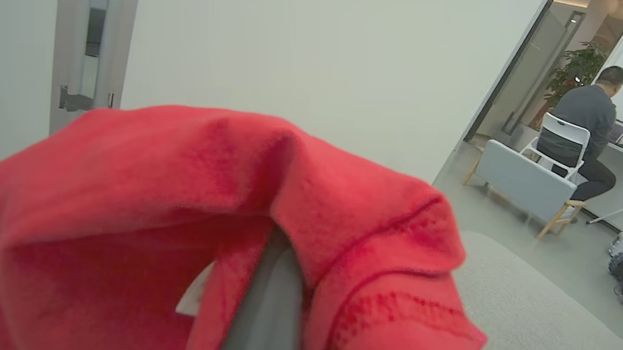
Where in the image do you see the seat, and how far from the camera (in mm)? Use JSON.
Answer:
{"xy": [535, 326], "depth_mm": 536}

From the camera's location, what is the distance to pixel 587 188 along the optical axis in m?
2.08

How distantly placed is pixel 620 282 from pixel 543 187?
2.340ft

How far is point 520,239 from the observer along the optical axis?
1881 millimetres

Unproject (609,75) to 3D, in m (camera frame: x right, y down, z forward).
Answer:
(2.280, -0.760, 2.371)

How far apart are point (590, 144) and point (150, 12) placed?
2.69 m

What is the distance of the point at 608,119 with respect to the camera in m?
2.05

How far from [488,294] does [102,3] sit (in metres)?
0.77

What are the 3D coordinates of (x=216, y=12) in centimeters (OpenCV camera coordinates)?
(-14.4, -24.8, 48.9)

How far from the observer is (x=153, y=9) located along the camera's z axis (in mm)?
450

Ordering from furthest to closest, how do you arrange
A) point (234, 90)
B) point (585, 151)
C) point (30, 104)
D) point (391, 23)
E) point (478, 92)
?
point (585, 151), point (478, 92), point (391, 23), point (234, 90), point (30, 104)

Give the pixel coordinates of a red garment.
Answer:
(154, 194)

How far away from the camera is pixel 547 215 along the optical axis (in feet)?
6.14

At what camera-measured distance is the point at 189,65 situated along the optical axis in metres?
0.51

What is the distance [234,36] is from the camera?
0.52 metres

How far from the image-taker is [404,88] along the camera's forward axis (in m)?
0.76

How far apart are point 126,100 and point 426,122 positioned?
0.70 m

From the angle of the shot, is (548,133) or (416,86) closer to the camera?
(416,86)

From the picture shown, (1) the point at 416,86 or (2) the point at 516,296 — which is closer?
(2) the point at 516,296

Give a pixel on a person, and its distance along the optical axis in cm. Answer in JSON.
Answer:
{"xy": [582, 115], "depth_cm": 210.9}
